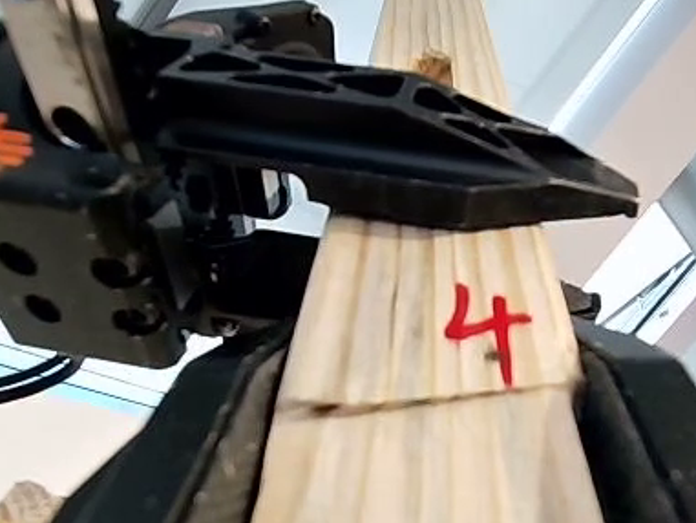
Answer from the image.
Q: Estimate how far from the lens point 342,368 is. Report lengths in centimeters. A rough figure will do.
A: Looks like 8 cm.
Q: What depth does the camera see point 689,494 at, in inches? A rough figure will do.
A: Close to 2 in.
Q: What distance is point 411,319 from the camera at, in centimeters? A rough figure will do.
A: It's about 8 cm away.
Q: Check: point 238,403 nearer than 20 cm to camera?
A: Yes
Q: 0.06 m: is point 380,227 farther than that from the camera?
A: Yes
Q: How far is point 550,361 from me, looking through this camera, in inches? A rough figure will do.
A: 3 in.
